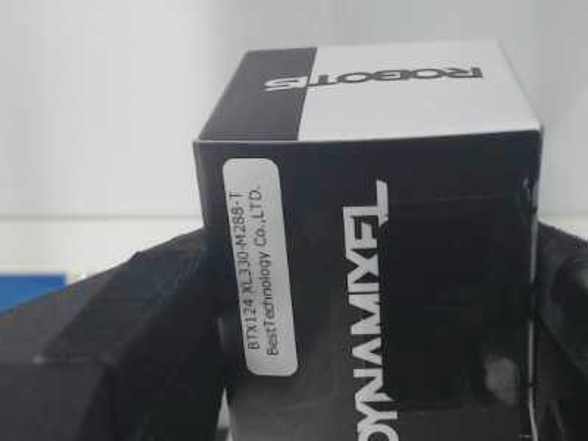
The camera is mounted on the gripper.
Out of the spot at (295,383) and the spot at (305,9), closest to the camera is the spot at (295,383).
The camera depth at the spot at (496,418) is 14.1 centimeters.
The range from the camera to the spot at (465,10) is 20.9 centimeters.
Measured from the camera, the spot at (257,37) is 21.6 centimeters away.
For the spot at (59,106) versus the spot at (572,262), the deeper object is the spot at (59,106).
